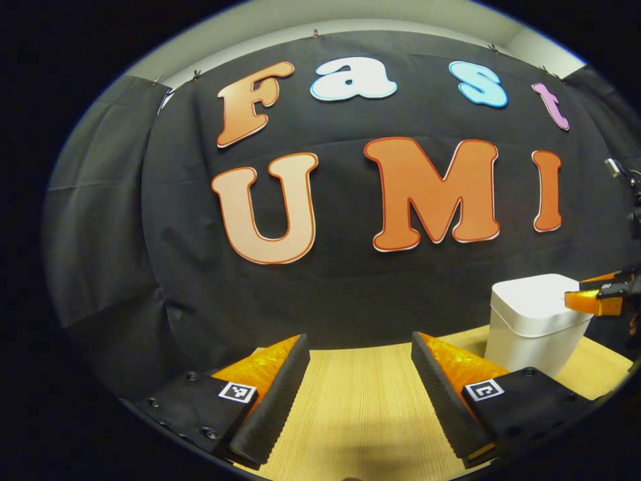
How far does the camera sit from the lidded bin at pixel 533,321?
0.180m
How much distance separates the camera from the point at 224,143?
0.548m
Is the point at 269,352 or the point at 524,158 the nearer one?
the point at 269,352
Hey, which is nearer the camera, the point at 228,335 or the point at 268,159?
the point at 268,159
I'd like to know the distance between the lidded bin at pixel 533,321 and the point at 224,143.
0.870m
